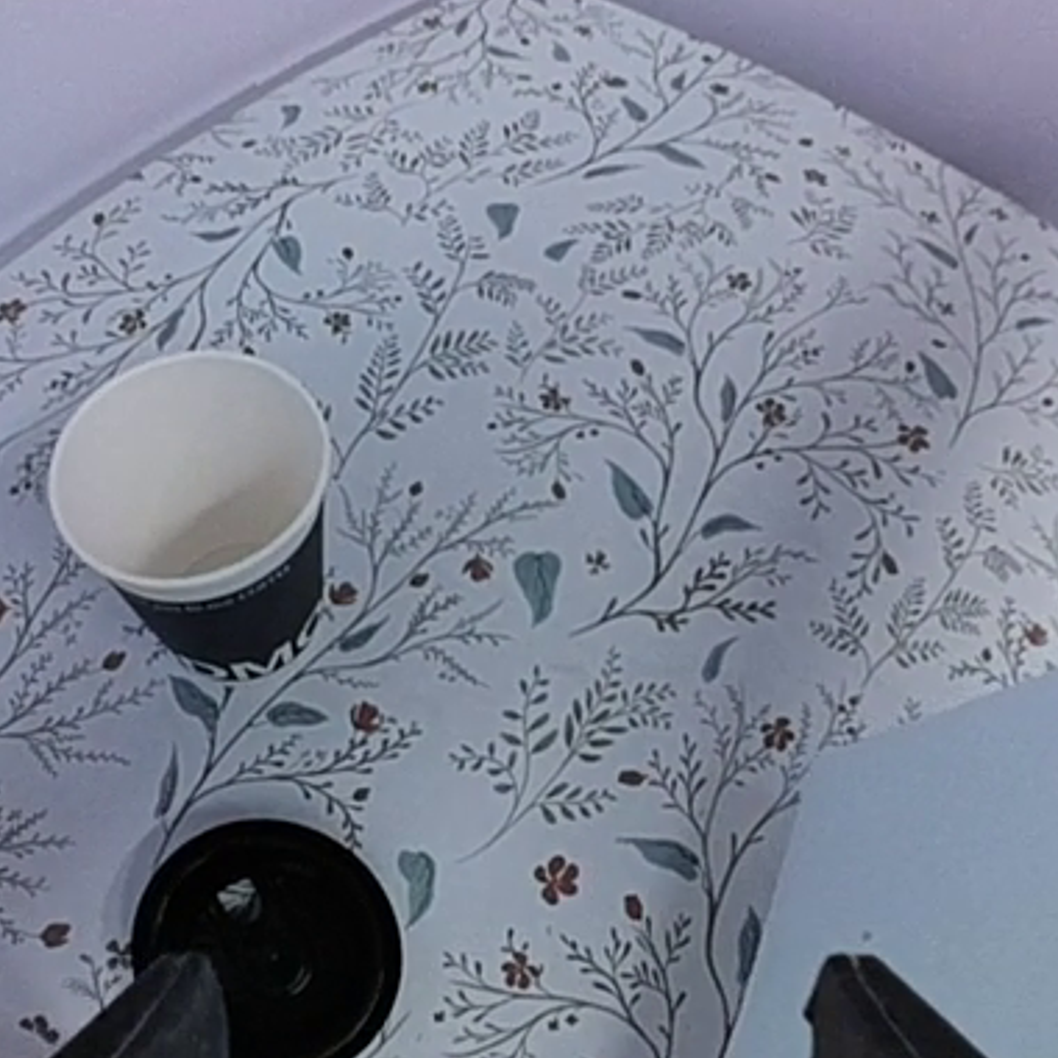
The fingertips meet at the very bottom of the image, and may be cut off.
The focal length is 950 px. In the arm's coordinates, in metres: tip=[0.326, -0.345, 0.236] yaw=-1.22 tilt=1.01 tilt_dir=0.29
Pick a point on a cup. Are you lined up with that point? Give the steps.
Cup: pixel (185, 480)
Spot straight below the gripper: (457, 1048)
Error right in the picture: about -0.102 m
Error up in the picture: about 0.178 m
Picture right, in the arm's axes = (cos(yaw), sin(yaw)) = (cos(-1.22), sin(-1.22)) = (0.344, -0.939)
Picture up, in the arm's axes = (-sin(yaw), cos(yaw)) = (0.939, 0.344)
Move = error right * picture right + error up * picture up = -0.102 * (0.344, -0.939) + 0.178 * (0.939, 0.344) = (0.132, 0.157) m
Target = tip + move = (0.326, -0.345) + (0.132, 0.157) = (0.458, -0.188) m
Length of the move = sqrt(0.132^2 + 0.157^2) = 0.205 m
Lined up (within 0.02 m)? 0.205 >= 0.02, so no
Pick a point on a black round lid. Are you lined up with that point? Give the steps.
Black round lid: pixel (290, 917)
Spot straight below the gripper: (457, 1048)
Error right in the picture: about -0.058 m
Error up in the picture: about 0.042 m
Picture right, in the arm's axes = (cos(yaw), sin(yaw)) = (cos(-1.22), sin(-1.22)) = (0.344, -0.939)
Picture up, in the arm's axes = (-sin(yaw), cos(yaw)) = (0.939, 0.344)
Move = error right * picture right + error up * picture up = -0.058 * (0.344, -0.939) + 0.042 * (0.939, 0.344) = (0.019, 0.069) m
Target = tip + move = (0.326, -0.345) + (0.019, 0.069) = (0.345, -0.276) m
Length of the move = sqrt(0.019^2 + 0.069^2) = 0.072 m
Lined up (within 0.02 m)? 0.072 >= 0.02, so no
